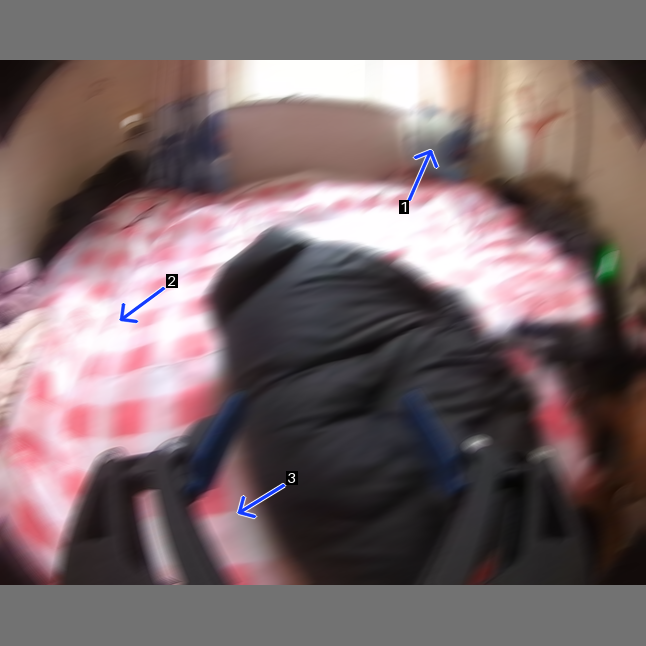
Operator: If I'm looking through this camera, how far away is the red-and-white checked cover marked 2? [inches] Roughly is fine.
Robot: 14 inches
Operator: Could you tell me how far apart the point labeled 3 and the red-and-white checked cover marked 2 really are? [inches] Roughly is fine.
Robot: 16 inches
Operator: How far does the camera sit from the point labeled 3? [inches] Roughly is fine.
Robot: 7 inches
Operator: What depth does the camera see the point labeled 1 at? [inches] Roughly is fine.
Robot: 31 inches
